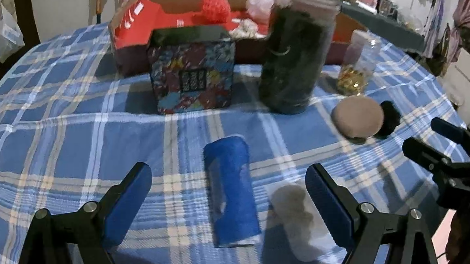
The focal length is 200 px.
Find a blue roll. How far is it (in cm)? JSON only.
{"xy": [226, 157], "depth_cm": 12.8}
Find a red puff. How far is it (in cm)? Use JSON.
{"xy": [215, 4], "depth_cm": 31.7}
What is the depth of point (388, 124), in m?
0.159
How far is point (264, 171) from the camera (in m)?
0.137
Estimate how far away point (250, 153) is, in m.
0.149
